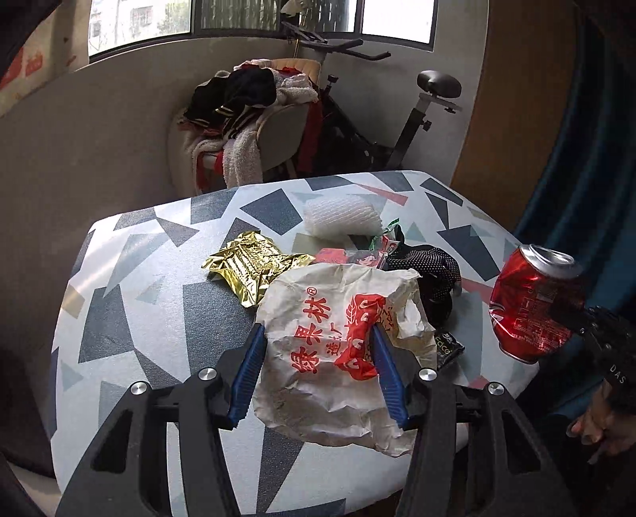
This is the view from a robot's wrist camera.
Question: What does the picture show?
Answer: A gripper reaches toward a crumpled paper bag and other litter on a table, while another gripper at the right holds a crushed red can.

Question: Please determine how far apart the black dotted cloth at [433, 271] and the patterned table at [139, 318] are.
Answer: about 397 mm

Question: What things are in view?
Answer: Paper bag, gold foil, crushed red can, bubble wrap, black mesh item, table, chair with clothes, exercise bike

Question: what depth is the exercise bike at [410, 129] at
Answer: about 931 mm

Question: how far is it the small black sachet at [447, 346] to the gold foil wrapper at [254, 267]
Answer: about 261 mm

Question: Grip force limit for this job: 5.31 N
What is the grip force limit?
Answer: The grip force limit is 5.31 N.

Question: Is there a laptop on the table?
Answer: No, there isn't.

